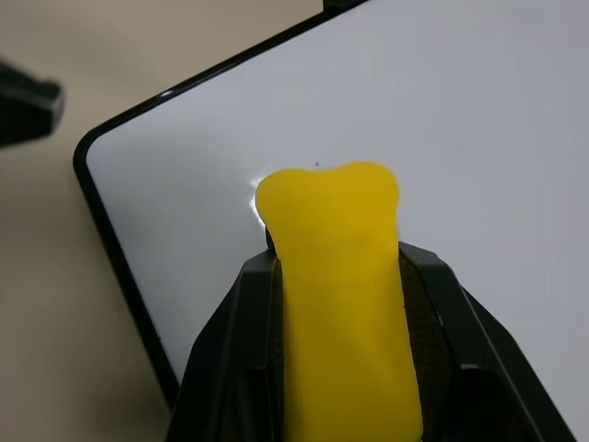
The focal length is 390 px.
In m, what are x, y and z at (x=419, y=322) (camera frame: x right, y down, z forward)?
(0.025, 0.020, 0.076)

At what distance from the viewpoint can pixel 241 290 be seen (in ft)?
0.249

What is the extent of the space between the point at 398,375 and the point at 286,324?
2.6cm

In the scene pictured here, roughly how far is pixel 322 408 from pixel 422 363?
0.022 meters

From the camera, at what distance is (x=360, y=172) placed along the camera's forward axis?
0.335 ft

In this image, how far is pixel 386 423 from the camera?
0.256ft

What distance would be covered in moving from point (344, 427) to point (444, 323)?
0.104 ft

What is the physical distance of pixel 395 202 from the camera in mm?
98

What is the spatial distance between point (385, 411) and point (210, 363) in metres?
0.039

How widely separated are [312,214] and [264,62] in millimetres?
67

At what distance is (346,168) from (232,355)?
0.192 ft

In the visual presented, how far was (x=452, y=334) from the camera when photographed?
0.209 ft

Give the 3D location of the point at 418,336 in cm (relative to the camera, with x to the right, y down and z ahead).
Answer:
(2.5, 2.3, 7.7)

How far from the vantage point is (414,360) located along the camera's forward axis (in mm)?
80

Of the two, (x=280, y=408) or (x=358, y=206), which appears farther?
(x=358, y=206)

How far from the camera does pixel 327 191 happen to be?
98mm

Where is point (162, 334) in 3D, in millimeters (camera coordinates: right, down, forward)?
(-34, 29, 100)

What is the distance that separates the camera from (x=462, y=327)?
2.56 inches

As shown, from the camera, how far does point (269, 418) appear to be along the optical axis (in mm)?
63

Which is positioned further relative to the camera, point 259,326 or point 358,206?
point 358,206
